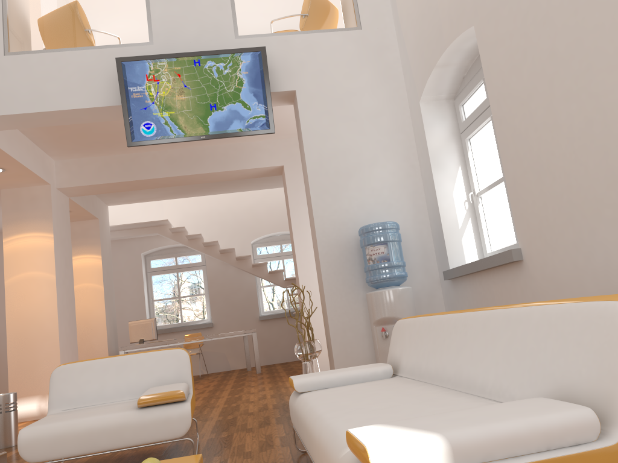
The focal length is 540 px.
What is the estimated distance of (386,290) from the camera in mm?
4581

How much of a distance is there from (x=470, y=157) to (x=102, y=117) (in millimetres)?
3598

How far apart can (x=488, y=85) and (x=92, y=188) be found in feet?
19.0

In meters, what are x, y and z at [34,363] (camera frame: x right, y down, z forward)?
(-3.44, 1.66, 6.72)

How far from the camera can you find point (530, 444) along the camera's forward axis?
116 cm

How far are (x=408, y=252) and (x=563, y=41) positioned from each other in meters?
2.62

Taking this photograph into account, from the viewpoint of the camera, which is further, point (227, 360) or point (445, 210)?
point (227, 360)

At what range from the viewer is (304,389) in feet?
8.95

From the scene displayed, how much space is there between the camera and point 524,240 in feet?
11.4

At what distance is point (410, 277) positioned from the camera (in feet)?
16.7

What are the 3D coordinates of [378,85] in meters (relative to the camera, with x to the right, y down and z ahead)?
(0.71, -1.48, 5.42)

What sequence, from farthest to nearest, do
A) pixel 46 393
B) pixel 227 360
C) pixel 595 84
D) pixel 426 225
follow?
pixel 227 360, pixel 46 393, pixel 426 225, pixel 595 84

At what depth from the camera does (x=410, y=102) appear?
5358 millimetres

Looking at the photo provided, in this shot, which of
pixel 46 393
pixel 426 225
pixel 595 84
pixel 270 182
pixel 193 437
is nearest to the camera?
pixel 595 84

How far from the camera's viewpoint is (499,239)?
492cm

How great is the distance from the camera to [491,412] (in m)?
1.29

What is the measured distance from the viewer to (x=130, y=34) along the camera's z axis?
529cm

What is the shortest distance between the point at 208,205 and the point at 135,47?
640cm

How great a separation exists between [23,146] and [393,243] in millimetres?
4611

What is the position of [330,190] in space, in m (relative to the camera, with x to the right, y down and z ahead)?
(0.21, -0.40, 5.17)

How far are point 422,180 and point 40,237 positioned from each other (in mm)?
4982

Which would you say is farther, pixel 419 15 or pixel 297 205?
pixel 297 205

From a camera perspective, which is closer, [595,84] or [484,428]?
[484,428]
